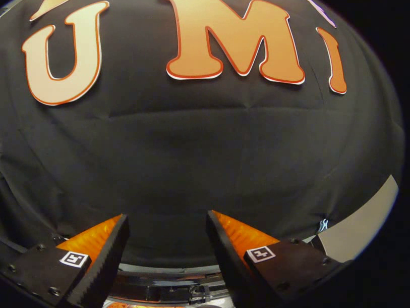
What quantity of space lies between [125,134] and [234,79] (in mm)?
298

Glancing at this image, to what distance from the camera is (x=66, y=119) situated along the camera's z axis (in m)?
0.317

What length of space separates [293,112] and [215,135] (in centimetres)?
23.7

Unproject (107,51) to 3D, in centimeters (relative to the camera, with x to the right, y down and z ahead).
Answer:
(-19.8, -26.7, 25.0)

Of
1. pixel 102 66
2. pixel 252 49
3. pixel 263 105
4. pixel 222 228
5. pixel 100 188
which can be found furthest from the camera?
pixel 100 188

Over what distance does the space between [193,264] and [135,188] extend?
616mm

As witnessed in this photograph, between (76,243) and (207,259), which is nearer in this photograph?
(76,243)

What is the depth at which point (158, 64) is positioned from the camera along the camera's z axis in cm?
29.3

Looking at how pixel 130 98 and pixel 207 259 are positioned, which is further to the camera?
pixel 207 259

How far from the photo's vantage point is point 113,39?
23.7cm

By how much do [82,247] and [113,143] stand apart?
357 mm

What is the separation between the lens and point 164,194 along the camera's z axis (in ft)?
1.556

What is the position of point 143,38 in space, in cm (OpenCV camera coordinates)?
(-11.3, -28.6, 25.3)

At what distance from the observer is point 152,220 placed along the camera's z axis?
1.756 ft

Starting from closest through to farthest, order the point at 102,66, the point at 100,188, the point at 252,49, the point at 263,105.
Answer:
the point at 102,66 → the point at 252,49 → the point at 263,105 → the point at 100,188

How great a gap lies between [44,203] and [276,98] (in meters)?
0.956

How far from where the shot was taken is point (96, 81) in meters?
0.282

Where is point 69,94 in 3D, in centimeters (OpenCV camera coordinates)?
(-32.6, -17.4, 28.0)

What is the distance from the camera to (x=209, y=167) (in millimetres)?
444

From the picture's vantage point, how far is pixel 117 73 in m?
0.285

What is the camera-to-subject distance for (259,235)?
10.4 centimetres

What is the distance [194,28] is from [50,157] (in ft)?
1.985

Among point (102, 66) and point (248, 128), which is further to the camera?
point (248, 128)
